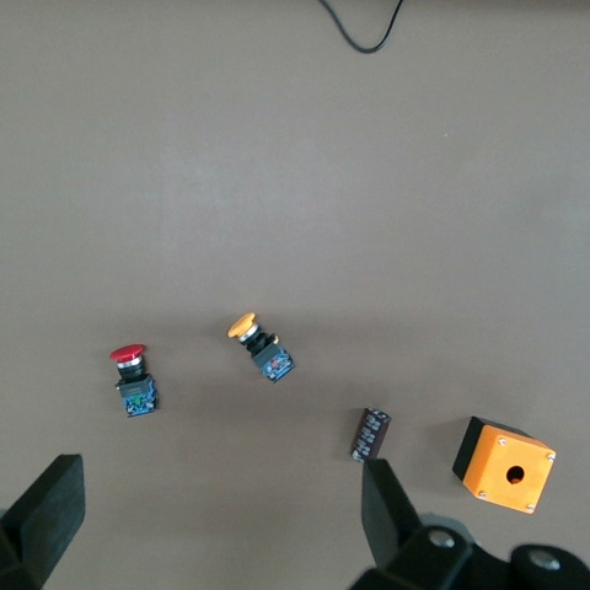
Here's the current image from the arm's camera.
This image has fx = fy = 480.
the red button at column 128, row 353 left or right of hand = Left
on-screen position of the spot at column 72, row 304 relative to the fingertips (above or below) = Above
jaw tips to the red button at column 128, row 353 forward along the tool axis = 37.7 cm
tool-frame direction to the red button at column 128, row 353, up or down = Down
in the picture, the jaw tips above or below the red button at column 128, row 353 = Below
